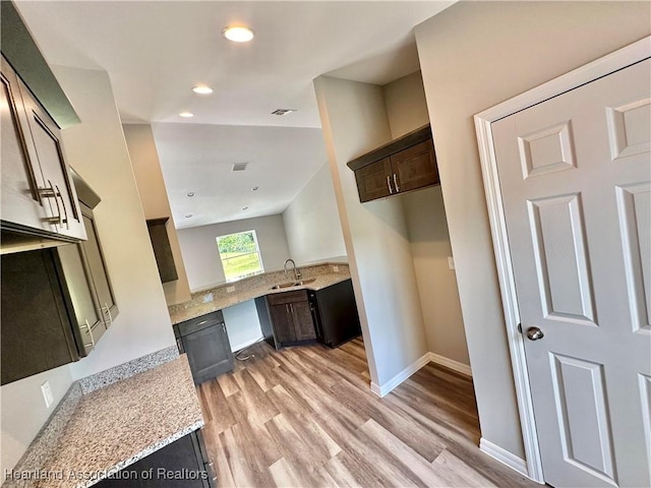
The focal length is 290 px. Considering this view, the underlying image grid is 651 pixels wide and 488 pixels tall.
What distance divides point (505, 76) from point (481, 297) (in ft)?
3.85

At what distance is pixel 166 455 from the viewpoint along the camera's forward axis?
137 centimetres

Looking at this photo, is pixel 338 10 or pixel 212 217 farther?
pixel 212 217

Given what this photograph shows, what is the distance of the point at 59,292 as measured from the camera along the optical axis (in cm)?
113

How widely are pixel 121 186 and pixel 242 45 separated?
1.23 meters

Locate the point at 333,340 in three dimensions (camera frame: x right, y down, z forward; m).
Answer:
(0.10, 1.27, 3.88)

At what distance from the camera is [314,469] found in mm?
2016

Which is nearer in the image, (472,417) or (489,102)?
(489,102)

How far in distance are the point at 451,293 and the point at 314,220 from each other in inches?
214

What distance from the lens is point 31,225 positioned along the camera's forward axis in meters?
0.74

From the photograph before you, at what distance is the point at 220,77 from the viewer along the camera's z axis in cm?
214

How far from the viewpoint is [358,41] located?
6.36 feet

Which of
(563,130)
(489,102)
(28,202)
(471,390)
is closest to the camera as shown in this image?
(28,202)

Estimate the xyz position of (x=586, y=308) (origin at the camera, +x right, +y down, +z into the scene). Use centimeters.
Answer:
(117, 29, 132)

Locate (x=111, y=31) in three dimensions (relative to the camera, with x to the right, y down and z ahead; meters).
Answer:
(-1.10, -1.10, 1.51)

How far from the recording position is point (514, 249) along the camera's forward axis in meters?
1.53

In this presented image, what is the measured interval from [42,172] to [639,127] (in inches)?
81.2

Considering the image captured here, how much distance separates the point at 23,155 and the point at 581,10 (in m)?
2.01

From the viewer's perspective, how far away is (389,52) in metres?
2.12

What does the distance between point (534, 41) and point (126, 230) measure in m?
2.54

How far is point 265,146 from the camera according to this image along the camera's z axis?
4.52 m

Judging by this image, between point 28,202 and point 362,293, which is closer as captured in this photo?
point 28,202

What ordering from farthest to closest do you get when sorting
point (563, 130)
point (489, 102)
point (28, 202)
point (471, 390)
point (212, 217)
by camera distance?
point (212, 217), point (471, 390), point (489, 102), point (563, 130), point (28, 202)
